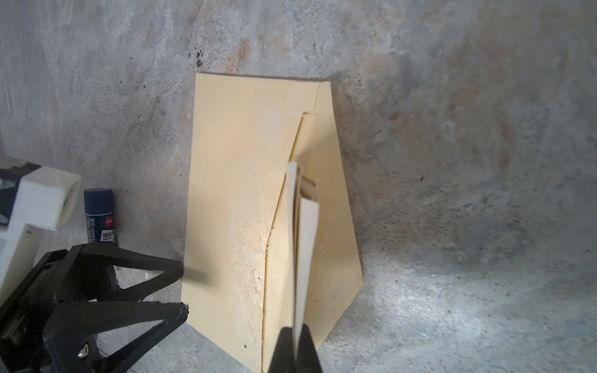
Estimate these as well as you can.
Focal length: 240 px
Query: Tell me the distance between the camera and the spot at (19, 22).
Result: around 345 millimeters
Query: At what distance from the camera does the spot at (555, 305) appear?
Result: around 114 millimeters
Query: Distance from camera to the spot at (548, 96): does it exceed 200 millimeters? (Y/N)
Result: N
